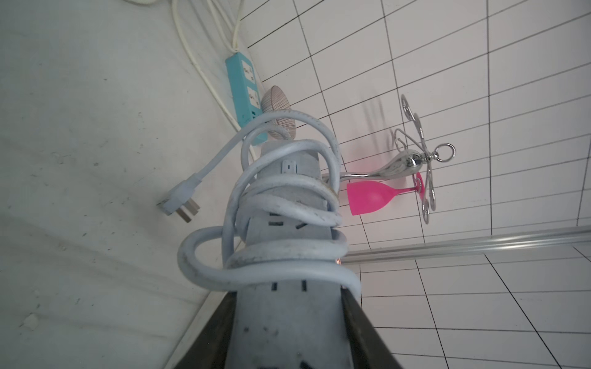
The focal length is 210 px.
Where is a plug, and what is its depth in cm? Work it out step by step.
Position in the image: (177, 199)
Endpoints: (169, 191), (195, 214)
Size in pixels = sqrt((195 - 169)^2 + (214 - 191)^2) = 35 px
True size ≈ 4.1 cm
Distance from the camera = focal length * true size / size in pixels = 210 * 4.1 / 35 = 24.6 cm
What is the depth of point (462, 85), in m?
0.437
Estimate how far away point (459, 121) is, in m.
0.469
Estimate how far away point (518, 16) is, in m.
0.371
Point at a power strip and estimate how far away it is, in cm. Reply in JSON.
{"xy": [239, 65], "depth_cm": 38.2}
